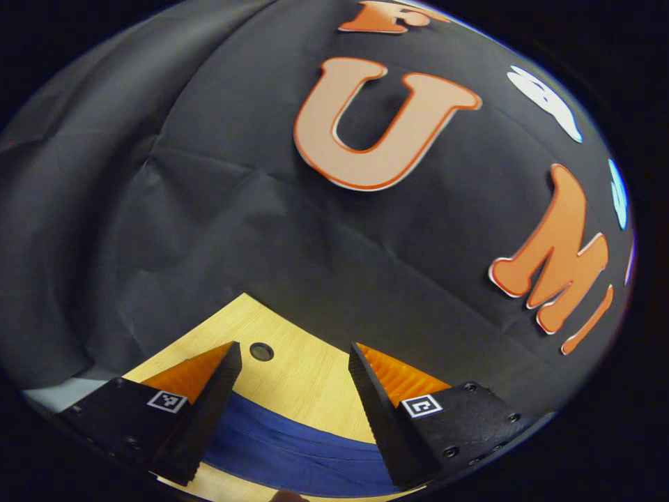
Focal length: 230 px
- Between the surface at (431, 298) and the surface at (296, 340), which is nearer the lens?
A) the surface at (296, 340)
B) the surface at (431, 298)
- B
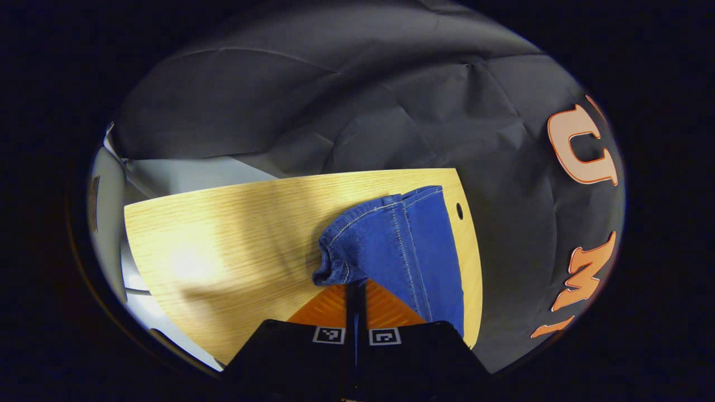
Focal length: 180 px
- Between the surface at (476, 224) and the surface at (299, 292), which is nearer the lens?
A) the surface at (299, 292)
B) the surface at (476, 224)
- A
